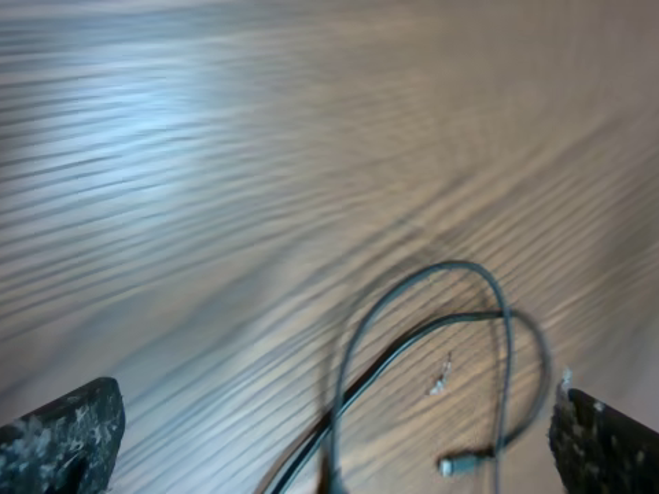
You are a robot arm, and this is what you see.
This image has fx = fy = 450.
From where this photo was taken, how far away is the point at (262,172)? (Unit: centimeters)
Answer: About 18.1cm.
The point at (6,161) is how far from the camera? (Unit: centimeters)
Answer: 13.6cm or so.
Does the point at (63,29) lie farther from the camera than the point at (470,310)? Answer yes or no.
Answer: no
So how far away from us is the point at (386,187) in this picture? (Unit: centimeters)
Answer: The camera is 21.5cm from the point at (386,187).
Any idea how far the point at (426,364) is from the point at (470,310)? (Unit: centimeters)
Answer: Somewhere around 4.3cm.
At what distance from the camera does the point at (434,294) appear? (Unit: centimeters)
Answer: Estimated at 24.5cm.
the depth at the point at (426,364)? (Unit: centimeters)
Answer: Its depth is about 25.0cm.
